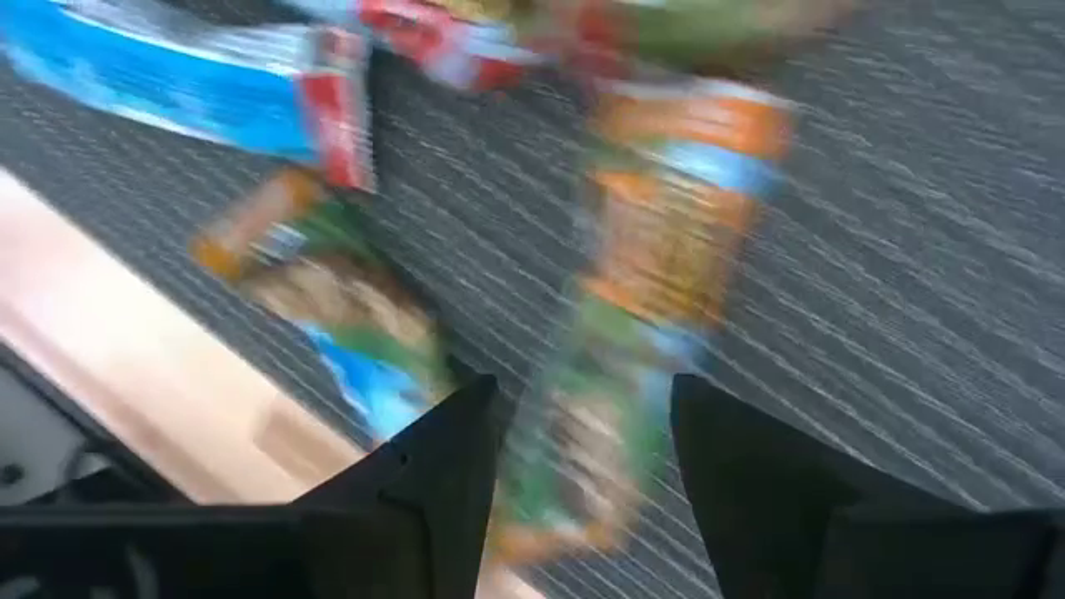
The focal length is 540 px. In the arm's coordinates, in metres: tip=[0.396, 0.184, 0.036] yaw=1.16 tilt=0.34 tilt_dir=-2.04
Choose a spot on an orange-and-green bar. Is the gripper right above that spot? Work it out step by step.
Orange-and-green bar: at (581, 450)
Going straight down, the gripper lands at: (615, 344)
Offset right in the picture ~ -0.008 m
Offset up in the picture ~ -0.032 m
Picture right, in the arm's axes = (cos(yaw), sin(yaw)) = (cos(1.16), sin(1.16)) = (0.399, 0.917)
Picture up, in the arm's axes = (-sin(yaw), cos(yaw)) = (-0.917, 0.399)
Move = offset right * picture right + offset up * picture up = -0.008 * (0.399, 0.917) + (-0.032) * (-0.917, 0.399) = (0.026, -0.020) m
Goal = tip + move = (0.396, 0.184) + (0.026, -0.020) = (0.422, 0.164) m
Length of the move = sqrt(0.026**2 + (-0.020)**2) = 0.033 m
Lined up (within 0.02 m)? 0.033 >= 0.02, so no
